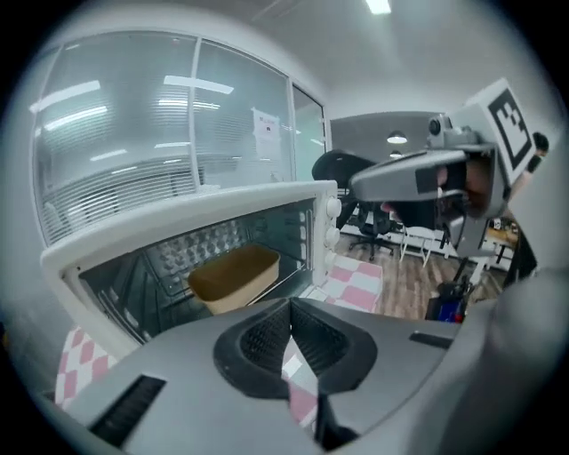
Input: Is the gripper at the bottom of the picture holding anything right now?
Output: No, its jaws don't appear to be holding anything.
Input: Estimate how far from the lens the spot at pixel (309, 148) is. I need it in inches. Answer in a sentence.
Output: The spot at pixel (309, 148) sits about 68.6 inches away.
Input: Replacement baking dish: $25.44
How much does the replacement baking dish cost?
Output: The replacement baking dish costs $25.44.
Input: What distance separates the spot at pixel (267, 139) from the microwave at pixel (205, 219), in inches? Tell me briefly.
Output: Approximately 52.7 inches.
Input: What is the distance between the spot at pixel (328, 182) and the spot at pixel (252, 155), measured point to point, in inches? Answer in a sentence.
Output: I get 41.2 inches.
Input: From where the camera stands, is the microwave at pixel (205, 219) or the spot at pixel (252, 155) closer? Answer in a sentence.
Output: The microwave at pixel (205, 219) is nearer the lens.
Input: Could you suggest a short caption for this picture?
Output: Robot gripper facing an open countertop oven
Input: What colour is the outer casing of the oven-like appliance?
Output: White
